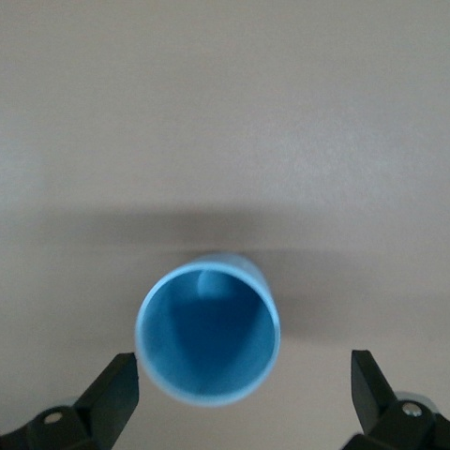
- Quick one: depth of the cup?
(a) 281mm (b) 160mm
- a
- Are the gripper and the cup aligned to within 20mm?
(a) No (b) Yes
- a
